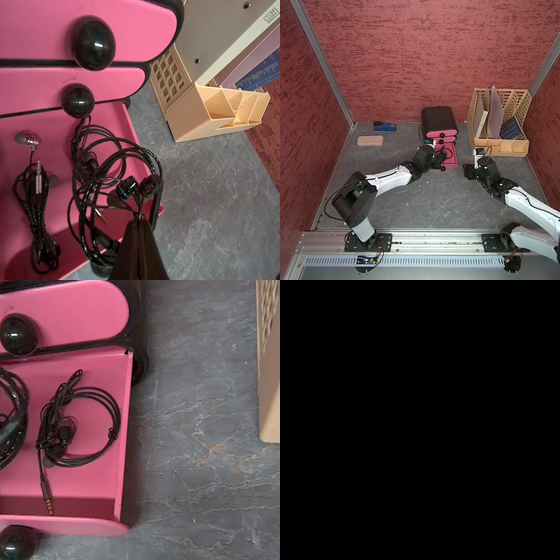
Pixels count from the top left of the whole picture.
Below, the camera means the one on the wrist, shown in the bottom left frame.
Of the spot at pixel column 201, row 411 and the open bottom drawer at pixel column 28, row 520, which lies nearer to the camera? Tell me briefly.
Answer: The open bottom drawer at pixel column 28, row 520 is nearer.
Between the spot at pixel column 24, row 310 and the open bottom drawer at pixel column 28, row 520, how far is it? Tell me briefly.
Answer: 154 mm or so.
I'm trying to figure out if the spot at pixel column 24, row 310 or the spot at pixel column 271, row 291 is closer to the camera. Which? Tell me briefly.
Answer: The spot at pixel column 24, row 310 is nearer the lens.
